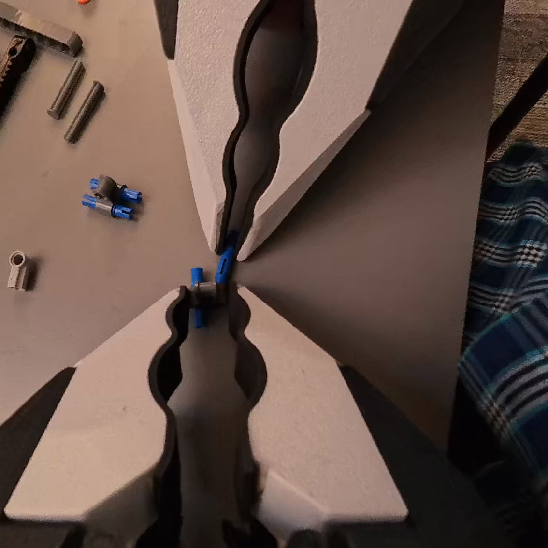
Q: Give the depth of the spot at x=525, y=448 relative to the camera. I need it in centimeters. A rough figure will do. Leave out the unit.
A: 11
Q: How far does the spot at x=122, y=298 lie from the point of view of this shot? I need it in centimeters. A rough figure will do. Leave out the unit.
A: 15
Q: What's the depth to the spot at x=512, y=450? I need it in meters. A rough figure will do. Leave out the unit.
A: 0.11
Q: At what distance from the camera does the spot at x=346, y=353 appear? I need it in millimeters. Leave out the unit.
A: 146
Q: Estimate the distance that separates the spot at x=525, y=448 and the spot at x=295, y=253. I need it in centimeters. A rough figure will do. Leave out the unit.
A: 9
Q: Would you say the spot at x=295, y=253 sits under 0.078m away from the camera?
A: no
